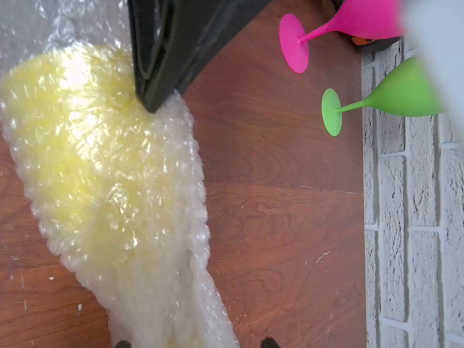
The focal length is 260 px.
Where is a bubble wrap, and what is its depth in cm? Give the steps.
Pixel: (108, 162)
Opposite edges: (41, 232), (202, 173)
Size in the image = sqrt((202 - 41)^2 + (232 - 173)^2) = 171 px
True size: about 7.8 cm
Distance = focal length * true size / size in the image = 260 * 7.8 / 171 = 11.9 cm
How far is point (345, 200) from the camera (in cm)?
44.8
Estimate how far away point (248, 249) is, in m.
0.281
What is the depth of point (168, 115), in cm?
11.8
